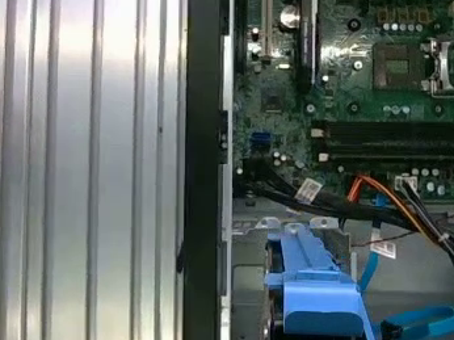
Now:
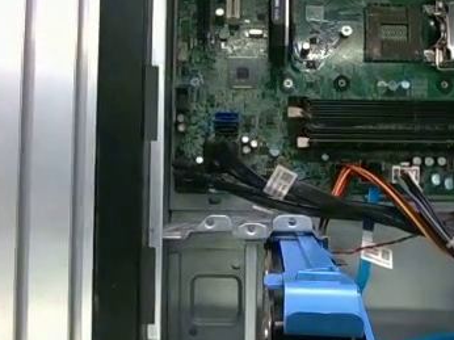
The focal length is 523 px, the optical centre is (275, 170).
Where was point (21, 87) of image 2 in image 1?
[90, 109]
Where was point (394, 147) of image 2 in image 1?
[397, 161]
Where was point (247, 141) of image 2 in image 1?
[278, 155]
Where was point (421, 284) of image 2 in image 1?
[418, 272]
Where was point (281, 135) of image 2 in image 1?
[305, 151]
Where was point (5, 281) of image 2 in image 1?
[78, 269]
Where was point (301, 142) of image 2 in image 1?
[322, 157]
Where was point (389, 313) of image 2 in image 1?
[393, 295]
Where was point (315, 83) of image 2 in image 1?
[332, 108]
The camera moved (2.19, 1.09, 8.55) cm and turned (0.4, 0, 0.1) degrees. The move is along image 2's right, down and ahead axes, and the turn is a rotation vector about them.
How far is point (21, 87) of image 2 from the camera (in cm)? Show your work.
In image 1: (90, 109)
Lens distortion: small
Corrected for the turn = (90, 109) rotated by (-0.4, 0, -0.1) degrees = (90, 113)
Shift in x = 90 - 21 = 69 px
Pixels from centre = 90 - 275 = -185 px
Depth = (focal length × move right - pixels from centre × move ahead) / shift = (523 × 2.19 - (-185) × 8.55) / 69 = (1145.37 - (-1581.75)) / 69 = 2727.12 / 69 = 39.5 cm
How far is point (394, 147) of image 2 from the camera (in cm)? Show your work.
In image 1: (397, 161)
Lens distortion: small
Corrected for the turn = (397, 161) rotated by (-0.4, 0, -0.1) degrees = (397, 164)
Shift in y = 164 - 147 = 17 px
Pixels from centre = 164 - 170 = -6 px
Depth = (focal length × move down - pixels from centre × move ahead) / shift = (523 × 1.09 - (-6) × 8.55) / 17 = (570.07 - (-51.3)) / 17 = 621.37 / 17 = 36.6 cm
